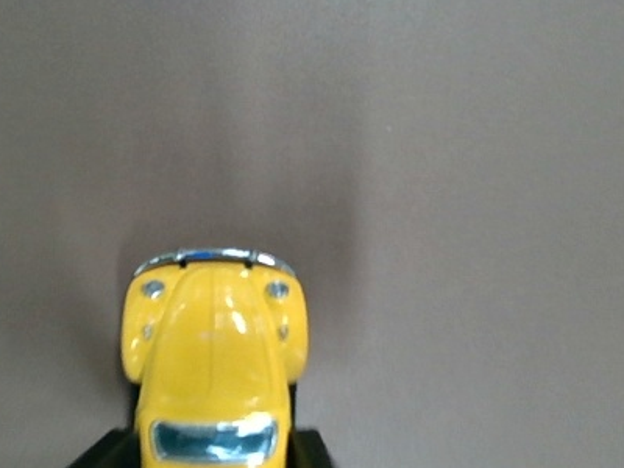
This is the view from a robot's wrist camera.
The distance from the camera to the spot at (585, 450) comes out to 7.4 inches.
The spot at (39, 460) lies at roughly 6.3 inches from the camera.
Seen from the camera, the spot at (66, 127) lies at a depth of 5.8 inches.
